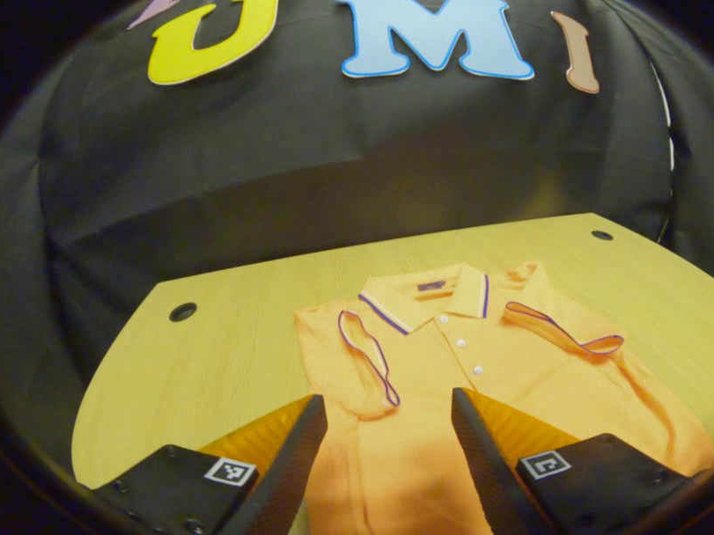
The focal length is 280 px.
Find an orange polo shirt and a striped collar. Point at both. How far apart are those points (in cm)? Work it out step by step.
Orange polo shirt: pixel (445, 327), depth ≈ 31.4 cm
Striped collar: pixel (402, 299), depth ≈ 36.3 cm
Gap in the image plane ≈ 5.7 cm
Depth gap = 36.3 - 31.4 = 4.9 cm
Total distance = √(gap in the image plane² + depth gap²) = √(5.7² + 4.9²) = 7.5 cm
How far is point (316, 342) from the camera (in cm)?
30.6
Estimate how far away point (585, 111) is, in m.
0.443
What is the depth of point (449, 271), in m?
0.412
